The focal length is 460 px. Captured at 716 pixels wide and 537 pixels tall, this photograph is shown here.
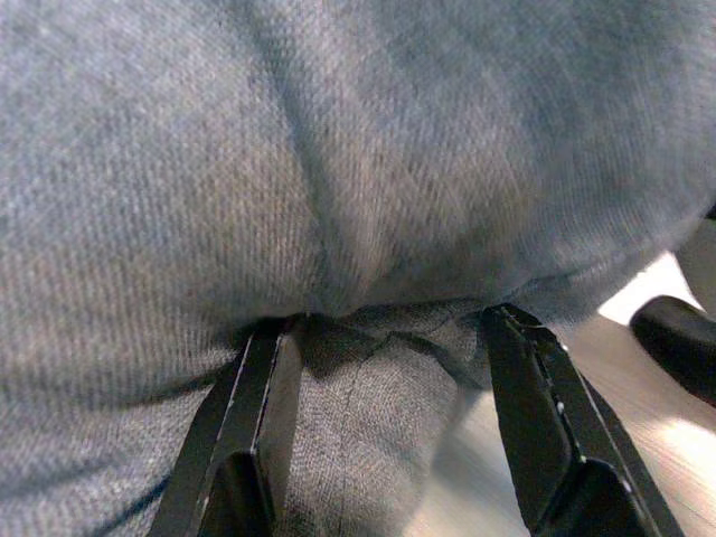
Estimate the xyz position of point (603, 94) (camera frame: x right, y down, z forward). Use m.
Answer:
(0.034, -0.024, 0.063)

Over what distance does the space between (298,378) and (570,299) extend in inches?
2.51

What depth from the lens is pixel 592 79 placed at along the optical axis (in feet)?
0.204

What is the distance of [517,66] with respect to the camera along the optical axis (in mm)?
62

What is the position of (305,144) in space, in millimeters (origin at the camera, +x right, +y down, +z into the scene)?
(-7, -16, 61)

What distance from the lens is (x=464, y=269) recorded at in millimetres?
82

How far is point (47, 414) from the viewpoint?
68 mm

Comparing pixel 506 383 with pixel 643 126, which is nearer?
pixel 643 126

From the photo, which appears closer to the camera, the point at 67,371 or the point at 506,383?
the point at 67,371

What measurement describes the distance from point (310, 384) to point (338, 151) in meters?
0.066

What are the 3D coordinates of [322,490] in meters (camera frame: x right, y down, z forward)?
(-0.008, 0.050, 0.101)

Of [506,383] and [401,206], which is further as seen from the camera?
[506,383]

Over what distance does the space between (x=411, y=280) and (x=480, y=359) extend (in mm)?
49

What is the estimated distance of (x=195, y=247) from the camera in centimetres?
6.4

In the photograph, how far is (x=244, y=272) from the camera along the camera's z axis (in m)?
0.069

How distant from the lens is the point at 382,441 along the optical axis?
0.113 metres

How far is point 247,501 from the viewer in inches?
2.78

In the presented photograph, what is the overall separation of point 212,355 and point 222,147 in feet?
0.127

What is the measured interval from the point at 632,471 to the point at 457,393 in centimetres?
6.8

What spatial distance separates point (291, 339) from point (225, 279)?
2.4cm

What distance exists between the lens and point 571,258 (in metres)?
0.084
